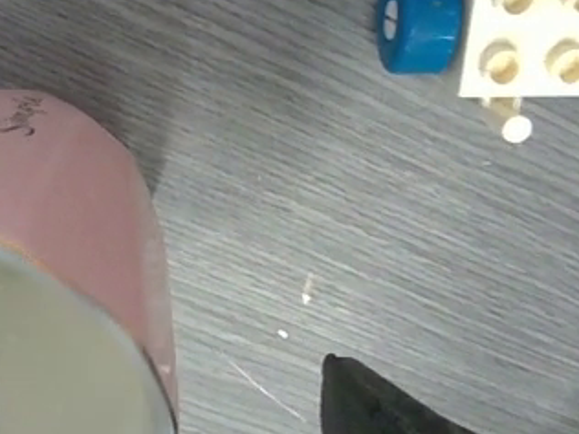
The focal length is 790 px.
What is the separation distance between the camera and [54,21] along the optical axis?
0.670 ft

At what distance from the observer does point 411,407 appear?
4.58 inches

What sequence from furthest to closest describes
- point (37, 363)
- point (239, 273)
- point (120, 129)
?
1. point (239, 273)
2. point (120, 129)
3. point (37, 363)

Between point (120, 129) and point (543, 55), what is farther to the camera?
point (120, 129)

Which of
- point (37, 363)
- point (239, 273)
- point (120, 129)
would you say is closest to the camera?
point (37, 363)

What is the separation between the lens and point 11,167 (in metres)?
0.136

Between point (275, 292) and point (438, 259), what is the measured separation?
0.050 metres

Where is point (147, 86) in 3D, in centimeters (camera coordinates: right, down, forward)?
(-3.9, -3.5, 21.5)

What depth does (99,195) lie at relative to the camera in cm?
14.8

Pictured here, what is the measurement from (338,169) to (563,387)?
0.114 m

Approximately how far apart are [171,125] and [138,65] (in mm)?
19

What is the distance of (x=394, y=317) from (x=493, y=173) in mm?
54

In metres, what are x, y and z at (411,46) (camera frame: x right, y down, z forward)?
(0.028, -0.040, 0.197)

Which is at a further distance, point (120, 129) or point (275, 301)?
point (275, 301)

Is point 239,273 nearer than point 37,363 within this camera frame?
No

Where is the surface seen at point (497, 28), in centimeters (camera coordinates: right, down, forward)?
(4.7, -4.3, 19.4)

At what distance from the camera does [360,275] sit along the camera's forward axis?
249 millimetres

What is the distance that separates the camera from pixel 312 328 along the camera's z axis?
0.255 meters

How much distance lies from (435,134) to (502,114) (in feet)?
0.097

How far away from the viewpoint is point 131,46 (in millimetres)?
210

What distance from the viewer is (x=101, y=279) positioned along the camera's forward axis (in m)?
0.123

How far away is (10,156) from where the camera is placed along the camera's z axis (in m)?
0.140

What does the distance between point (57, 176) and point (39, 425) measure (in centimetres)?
6.1
